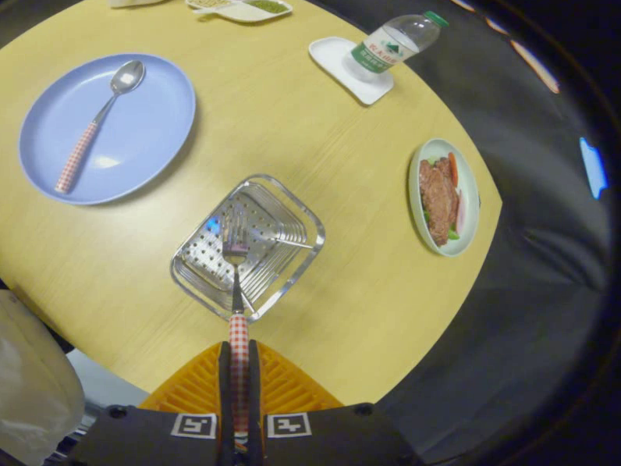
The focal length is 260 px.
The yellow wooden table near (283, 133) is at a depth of 28.4 centimetres.
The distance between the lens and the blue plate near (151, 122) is 21.5 centimetres.
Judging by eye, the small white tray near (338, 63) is 31.5 centimetres from the camera.
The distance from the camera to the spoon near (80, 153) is 17.5 centimetres.
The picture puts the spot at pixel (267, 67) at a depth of 27.3 centimetres.
